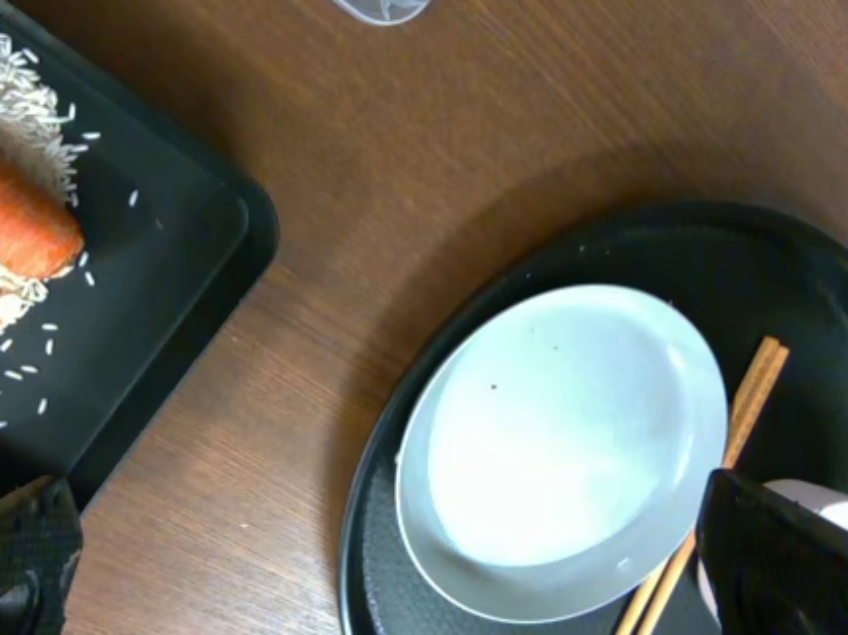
- which nearer the white bowl at pixel 565,438 or the carrot: The carrot.
- the white bowl at pixel 565,438_width: 19.0 centimetres.
